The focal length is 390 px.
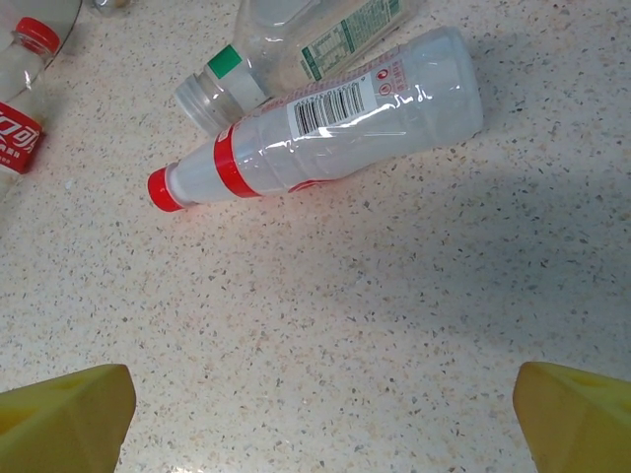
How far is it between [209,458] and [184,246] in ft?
0.433

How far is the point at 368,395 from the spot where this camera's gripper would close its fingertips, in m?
0.121

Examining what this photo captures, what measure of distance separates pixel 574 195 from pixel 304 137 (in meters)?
0.143

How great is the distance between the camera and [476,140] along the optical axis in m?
0.223

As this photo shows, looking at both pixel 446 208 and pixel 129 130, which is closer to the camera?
pixel 446 208

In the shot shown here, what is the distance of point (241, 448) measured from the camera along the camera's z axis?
0.214 meters

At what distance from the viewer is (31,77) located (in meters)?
0.356

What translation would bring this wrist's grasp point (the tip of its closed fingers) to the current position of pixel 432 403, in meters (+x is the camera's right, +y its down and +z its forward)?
(0.056, 0.047, 0.098)

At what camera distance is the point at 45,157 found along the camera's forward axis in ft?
1.108

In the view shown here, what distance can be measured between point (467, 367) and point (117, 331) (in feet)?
0.730

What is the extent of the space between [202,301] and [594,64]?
0.883ft

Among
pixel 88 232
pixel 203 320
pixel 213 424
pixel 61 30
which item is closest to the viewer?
pixel 213 424

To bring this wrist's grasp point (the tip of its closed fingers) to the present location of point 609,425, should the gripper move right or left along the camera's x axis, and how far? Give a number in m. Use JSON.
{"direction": "right", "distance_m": 0.048}

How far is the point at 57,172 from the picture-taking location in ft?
1.074

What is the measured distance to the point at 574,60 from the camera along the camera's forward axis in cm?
21.8

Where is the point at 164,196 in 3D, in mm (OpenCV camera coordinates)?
(-98, -28, 248)

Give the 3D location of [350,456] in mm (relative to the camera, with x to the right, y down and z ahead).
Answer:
(17, 111, 196)

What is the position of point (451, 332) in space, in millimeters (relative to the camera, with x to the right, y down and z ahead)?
(69, 47, 198)

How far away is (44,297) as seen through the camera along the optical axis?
29.1 cm

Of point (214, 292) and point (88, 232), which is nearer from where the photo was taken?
point (214, 292)

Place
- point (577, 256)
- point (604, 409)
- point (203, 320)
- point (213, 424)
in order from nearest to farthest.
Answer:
point (604, 409)
point (577, 256)
point (213, 424)
point (203, 320)

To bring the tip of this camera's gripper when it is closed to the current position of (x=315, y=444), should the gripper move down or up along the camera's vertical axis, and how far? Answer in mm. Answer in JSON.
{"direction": "down", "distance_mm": 73}

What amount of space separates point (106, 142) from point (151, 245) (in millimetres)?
112

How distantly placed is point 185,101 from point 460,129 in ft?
0.535

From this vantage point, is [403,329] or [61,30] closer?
[403,329]

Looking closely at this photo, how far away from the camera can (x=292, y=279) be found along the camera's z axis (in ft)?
0.766

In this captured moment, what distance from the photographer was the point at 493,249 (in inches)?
7.99
